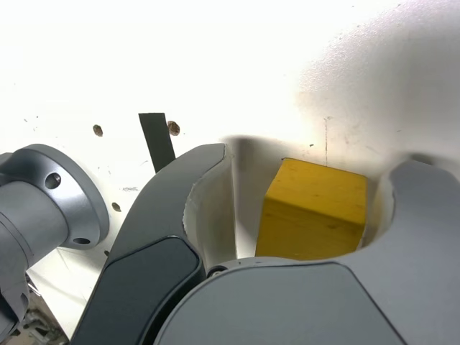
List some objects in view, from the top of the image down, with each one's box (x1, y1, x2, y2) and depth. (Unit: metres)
- black tape strip: [139, 113, 175, 172]; 0.175 m
- yellow wooden block: [256, 159, 367, 260]; 0.113 m

